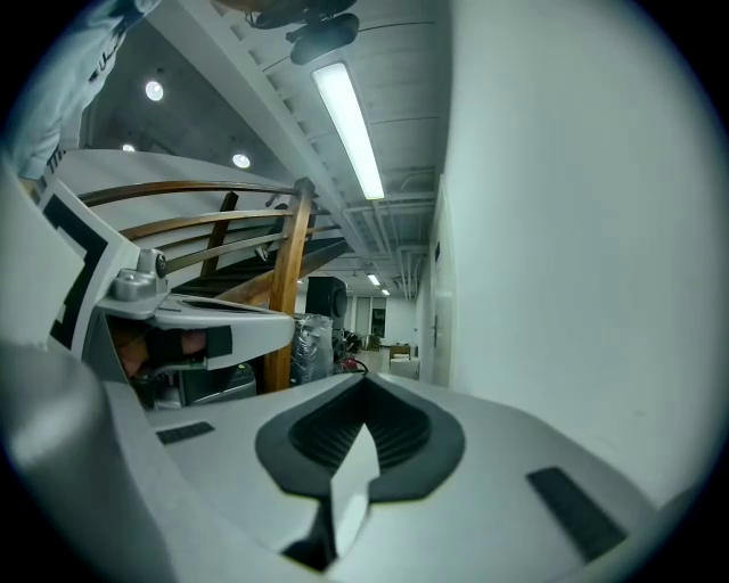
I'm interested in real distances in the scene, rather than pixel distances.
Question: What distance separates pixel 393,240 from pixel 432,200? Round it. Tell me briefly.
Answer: 3ft or so.

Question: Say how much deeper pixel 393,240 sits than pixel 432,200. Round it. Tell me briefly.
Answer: Around 3ft, I think.

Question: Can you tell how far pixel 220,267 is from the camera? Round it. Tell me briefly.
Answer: I'd estimate 6ft.

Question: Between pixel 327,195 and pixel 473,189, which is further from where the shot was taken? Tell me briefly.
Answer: I'd go with pixel 327,195.

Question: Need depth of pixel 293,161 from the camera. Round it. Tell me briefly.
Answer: About 4ft.

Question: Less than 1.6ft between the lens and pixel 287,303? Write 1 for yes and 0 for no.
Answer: 0

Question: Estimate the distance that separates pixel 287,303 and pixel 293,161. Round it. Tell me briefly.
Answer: Just about 4ft.

